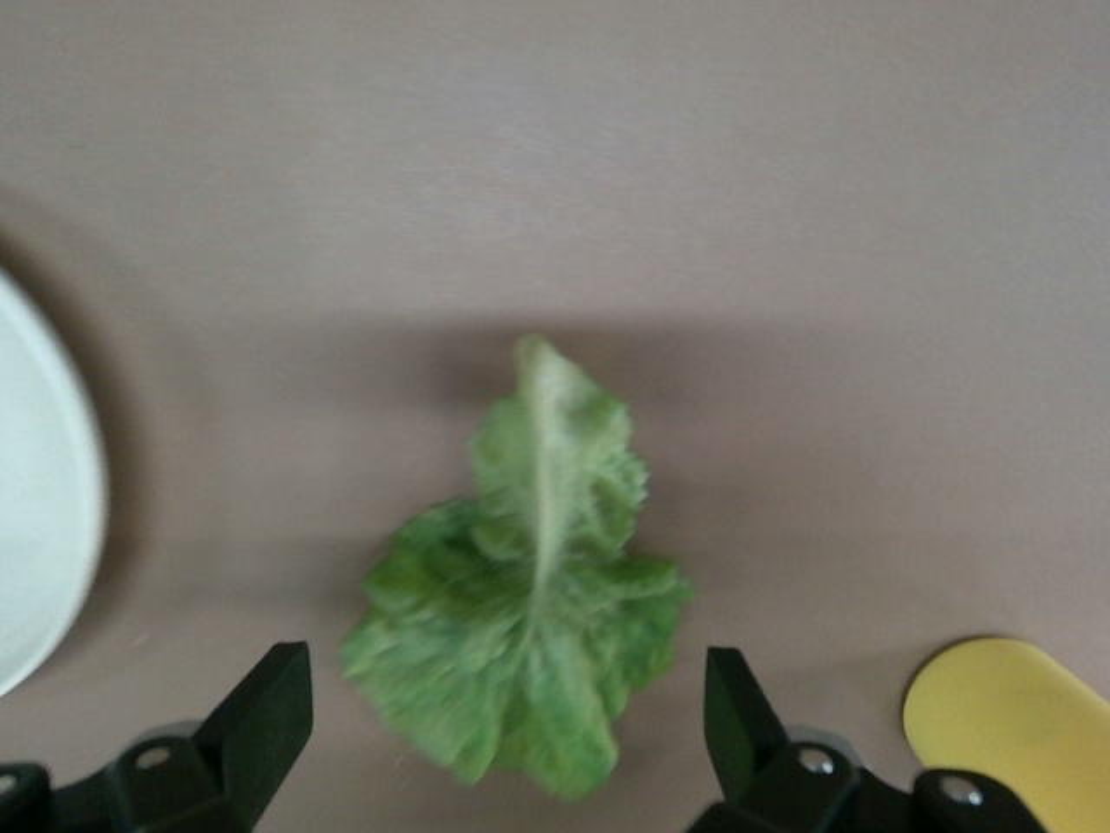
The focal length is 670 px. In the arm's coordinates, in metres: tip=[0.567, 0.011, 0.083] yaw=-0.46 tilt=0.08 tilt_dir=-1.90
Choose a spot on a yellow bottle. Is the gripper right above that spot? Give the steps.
Yellow bottle: at (1013, 712)
Going straight down, the gripper lands at: (524, 547)
Offset right in the image ≈ 0.168 m
Offset up in the image ≈ -0.054 m
Image right, in the arm's axes = (cos(yaw), sin(yaw)) = (cos(-0.46), sin(-0.46)) = (0.896, -0.444)
Image up, in the arm's axes = (-sin(yaw), cos(yaw)) = (0.444, 0.896)
Move = offset right × image right + offset up × image up = 0.168 × (0.896, -0.444) + (-0.054) × (0.444, 0.896) = (0.127, -0.123) m
Target = tip + move = (0.567, 0.011) + (0.127, -0.123) = (0.694, -0.112) m
Distance to move = √(0.127² + (-0.123)²) = 0.177 m
Lined up (within 0.02 m)? 0.177 ≥ 0.02, so no
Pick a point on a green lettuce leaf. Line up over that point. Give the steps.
Green lettuce leaf: at (531, 589)
Going straight down, the gripper lands at: (524, 547)
Offset right in the image ≈ 0.002 m
Offset up in the image ≈ -0.016 m
Image right, in the arm's axes = (cos(yaw), sin(yaw)) = (cos(-0.46), sin(-0.46)) = (0.896, -0.444)
Image up, in the arm's axes = (-sin(yaw), cos(yaw)) = (0.444, 0.896)
Move = offset right × image right + offset up × image up = 0.002 × (0.896, -0.444) + (-0.016) × (0.444, 0.896) = (-0.005, -0.015) m
Target = tip + move = (0.567, 0.011) + (-0.005, -0.015) = (0.562, -0.004) m
Distance to move = √((-0.005)² + (-0.015)²) = 0.016 m
Lined up to begin with (within 0.02 m)? 0.016 < 0.02, so yes
